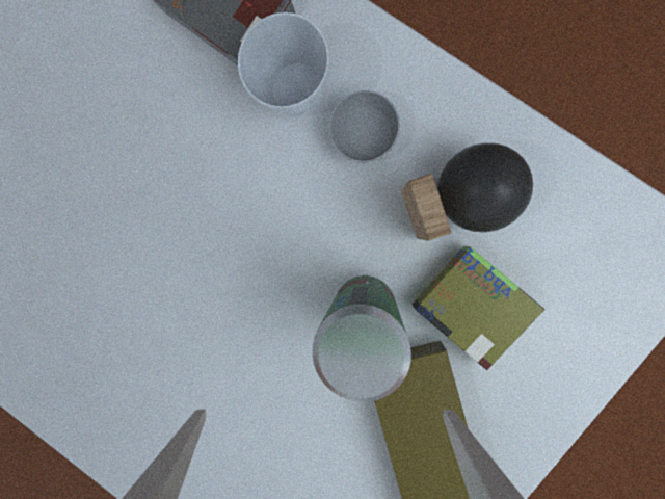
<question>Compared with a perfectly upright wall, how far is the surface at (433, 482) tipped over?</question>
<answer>About 90 deg.</answer>
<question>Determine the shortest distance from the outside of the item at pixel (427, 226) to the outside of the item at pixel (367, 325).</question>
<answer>About 47 millimetres.</answer>
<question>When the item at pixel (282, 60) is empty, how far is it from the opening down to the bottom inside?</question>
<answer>About 52 millimetres.</answer>
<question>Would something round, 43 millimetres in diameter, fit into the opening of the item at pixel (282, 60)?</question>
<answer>Yes.</answer>
